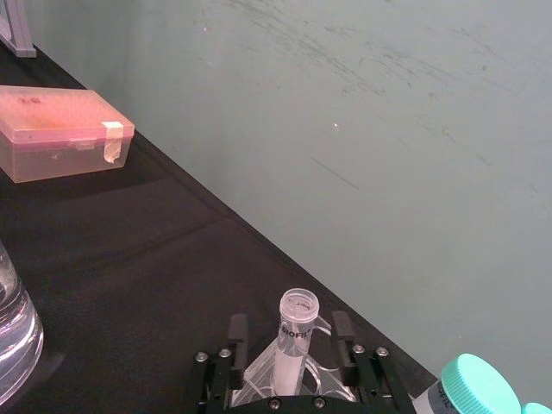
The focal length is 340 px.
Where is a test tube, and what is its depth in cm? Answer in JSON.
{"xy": [299, 306], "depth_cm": 16.6}
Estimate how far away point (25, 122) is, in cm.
29.1
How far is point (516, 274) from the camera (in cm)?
58.9
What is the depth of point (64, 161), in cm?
32.3
